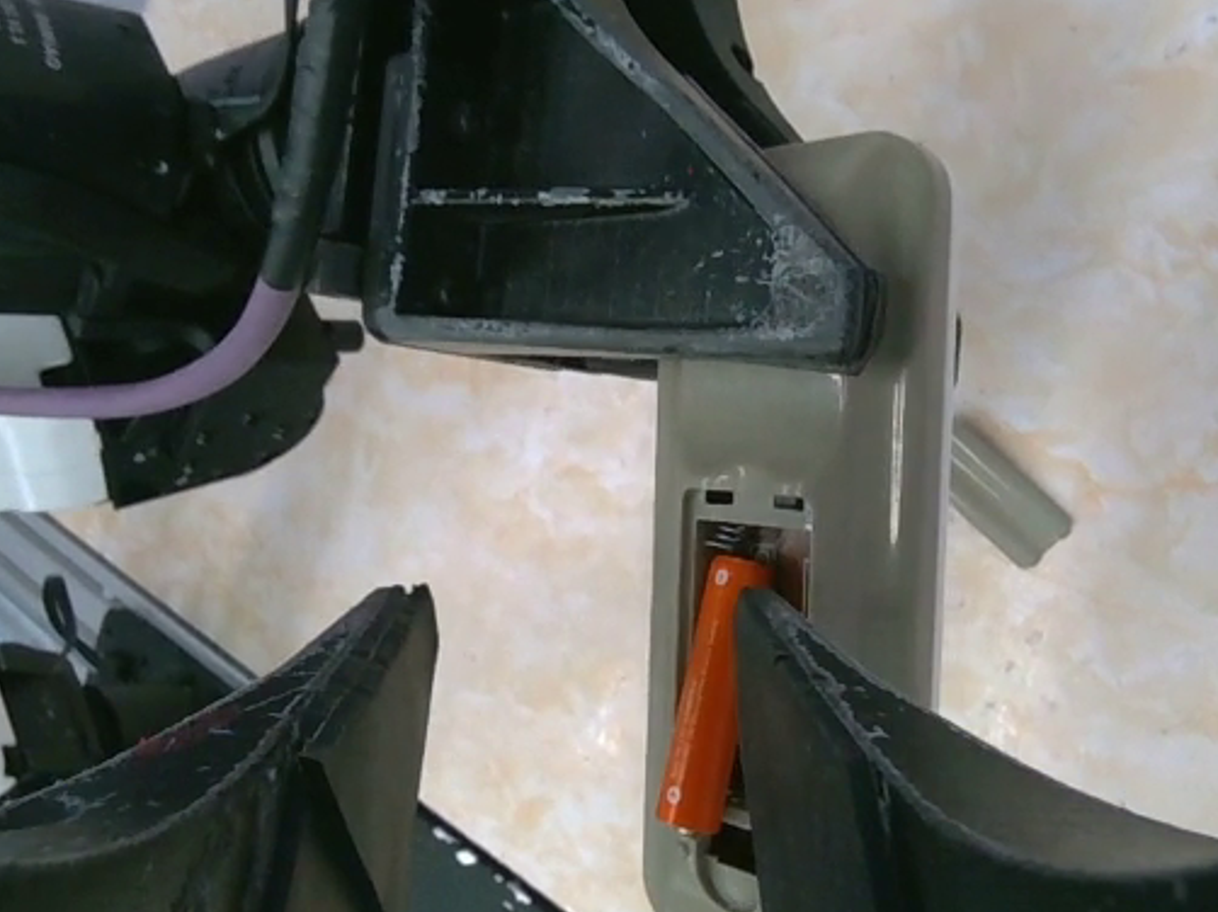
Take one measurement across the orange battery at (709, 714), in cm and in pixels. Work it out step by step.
Real span ≈ 4.2 cm
Opposite edges: (686, 830), (742, 559)
Span in the image = sqrt((742 - 686)^2 + (830 - 559)^2) = 277 px
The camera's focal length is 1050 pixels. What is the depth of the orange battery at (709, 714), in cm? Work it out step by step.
Depth = focal length * real span / span in the image = 1050 * 4.2 / 277 = 15.9 cm
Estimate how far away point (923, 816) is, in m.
0.072
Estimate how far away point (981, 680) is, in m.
0.371
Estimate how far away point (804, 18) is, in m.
0.423
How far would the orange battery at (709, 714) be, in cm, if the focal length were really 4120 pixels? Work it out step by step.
Depth = focal length * real span / span in the image = 4120 * 4.2 / 277 = 62.5 cm
